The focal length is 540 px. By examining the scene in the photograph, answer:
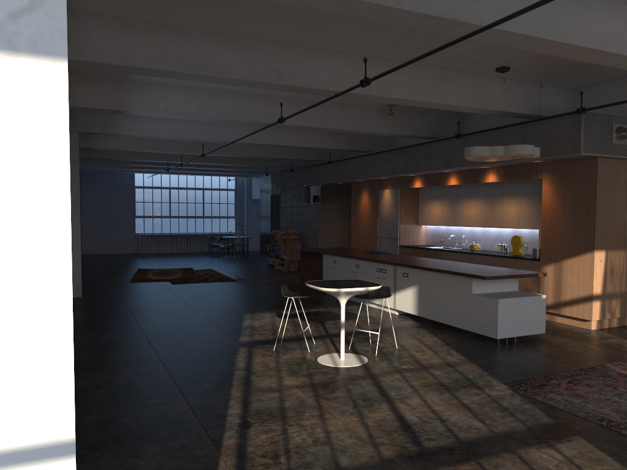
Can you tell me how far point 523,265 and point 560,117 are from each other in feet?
8.96

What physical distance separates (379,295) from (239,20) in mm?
3814

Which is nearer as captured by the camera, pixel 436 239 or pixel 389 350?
pixel 389 350

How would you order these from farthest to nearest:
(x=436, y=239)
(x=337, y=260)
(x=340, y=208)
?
(x=340, y=208) → (x=436, y=239) → (x=337, y=260)

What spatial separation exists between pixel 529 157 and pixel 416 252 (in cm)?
501

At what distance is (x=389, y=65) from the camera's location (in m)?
7.72

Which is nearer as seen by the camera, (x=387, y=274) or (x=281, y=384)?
(x=281, y=384)

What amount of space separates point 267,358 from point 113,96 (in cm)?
518

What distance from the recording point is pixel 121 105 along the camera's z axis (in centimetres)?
888

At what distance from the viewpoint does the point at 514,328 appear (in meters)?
7.52

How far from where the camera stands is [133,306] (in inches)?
407

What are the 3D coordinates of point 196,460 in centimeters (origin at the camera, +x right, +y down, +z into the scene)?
(-101, 155, 392)

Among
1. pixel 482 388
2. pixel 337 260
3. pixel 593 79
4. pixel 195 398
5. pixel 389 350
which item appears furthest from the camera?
pixel 337 260

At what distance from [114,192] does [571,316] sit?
20395 millimetres

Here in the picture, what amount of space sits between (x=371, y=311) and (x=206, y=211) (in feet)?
56.4

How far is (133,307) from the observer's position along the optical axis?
10.3 m

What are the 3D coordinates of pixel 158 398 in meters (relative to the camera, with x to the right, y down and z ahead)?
(-1.72, 1.46, 5.24)

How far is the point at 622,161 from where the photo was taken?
338 inches

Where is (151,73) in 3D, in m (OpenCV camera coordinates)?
(-2.22, -2.09, 6.51)

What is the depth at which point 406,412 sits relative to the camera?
4.90 meters

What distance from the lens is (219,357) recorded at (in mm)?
6764

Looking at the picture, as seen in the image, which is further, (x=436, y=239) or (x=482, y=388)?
(x=436, y=239)

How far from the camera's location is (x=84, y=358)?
6.63 metres
